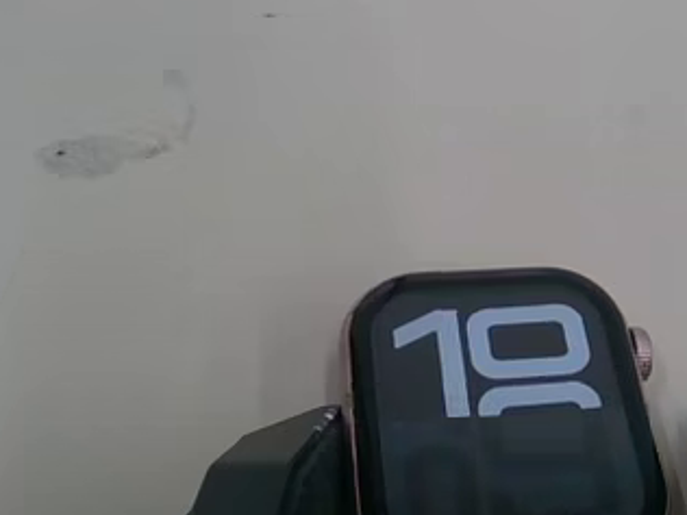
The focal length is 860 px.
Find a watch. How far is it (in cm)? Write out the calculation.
Position in the image: (496, 418)
Edges: (351, 446), (647, 413)
Size in pixels = sqrt((647 - 351)^2 + (446 - 413)^2) = 298 px
Real size: about 3.4 cm
Distance from the camera = focal length * real size / size in pixels = 860 * 3.4 / 298 = 9.8 cm
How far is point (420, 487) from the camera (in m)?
0.094
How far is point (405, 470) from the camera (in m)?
0.095
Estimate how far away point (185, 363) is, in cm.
10.9
